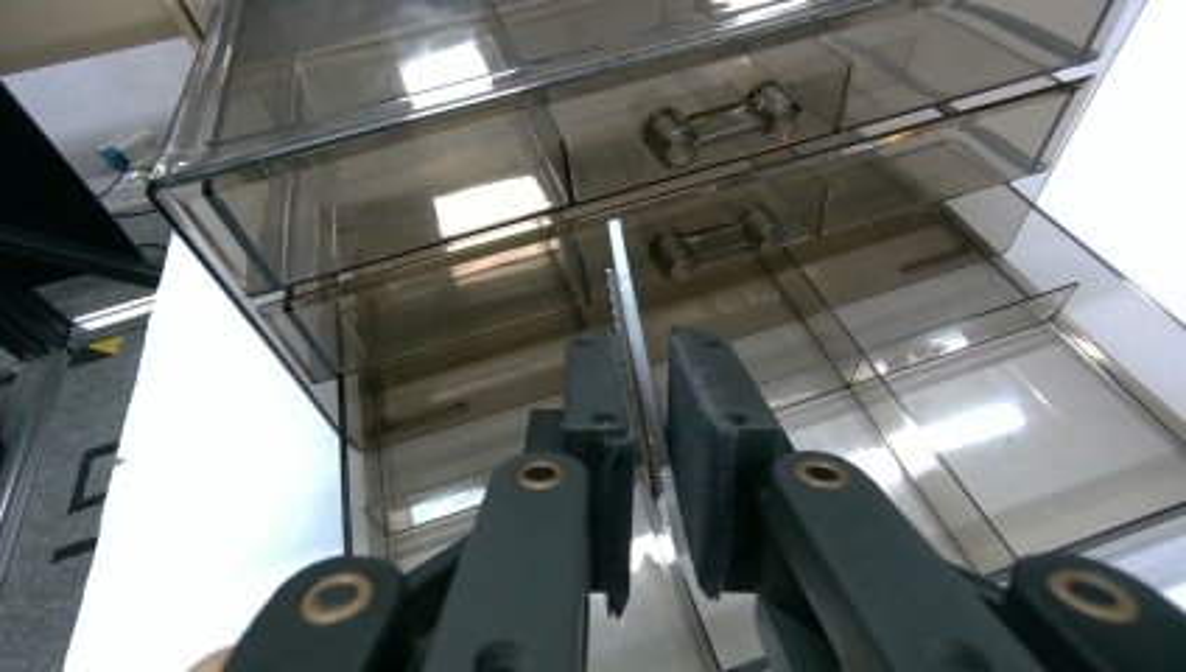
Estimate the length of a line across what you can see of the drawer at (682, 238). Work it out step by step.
Real span ≈ 22.4 cm
Edges: (281, 340), (1046, 147)
Span in the image = √((1046 - 281)² + (340 - 147)²) = 789 px
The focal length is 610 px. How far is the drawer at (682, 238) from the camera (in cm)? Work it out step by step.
Depth = focal length × real span / span in the image = 610 × 22.4 / 789 = 17.3 cm
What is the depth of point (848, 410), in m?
0.193
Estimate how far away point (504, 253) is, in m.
0.154
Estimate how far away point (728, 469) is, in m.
0.075
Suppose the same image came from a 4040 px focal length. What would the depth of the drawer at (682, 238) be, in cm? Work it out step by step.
Depth = focal length × real span / span in the image = 4040 × 22.4 / 789 = 114.7 cm
